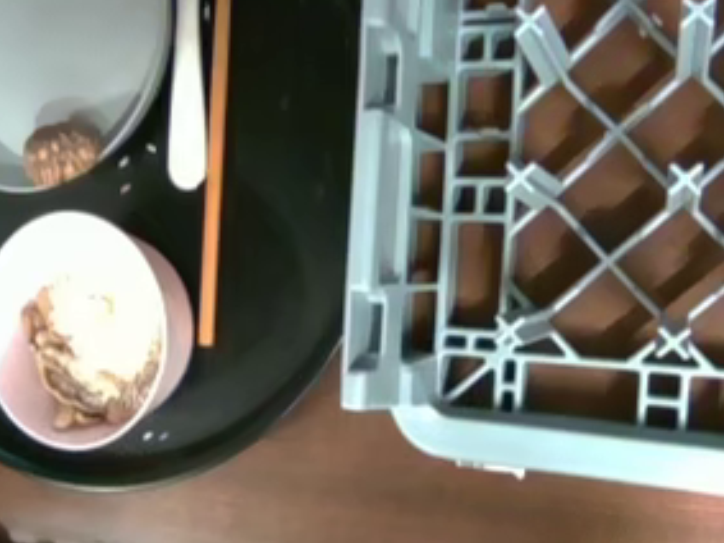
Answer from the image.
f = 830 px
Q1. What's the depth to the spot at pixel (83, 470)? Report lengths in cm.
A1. 45.7

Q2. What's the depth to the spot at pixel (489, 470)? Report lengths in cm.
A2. 37.8

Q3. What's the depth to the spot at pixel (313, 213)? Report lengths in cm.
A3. 41.7

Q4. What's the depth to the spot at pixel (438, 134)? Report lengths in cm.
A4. 38.1

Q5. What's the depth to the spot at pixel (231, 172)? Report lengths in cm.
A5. 43.3

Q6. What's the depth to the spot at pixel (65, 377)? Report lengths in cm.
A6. 44.2

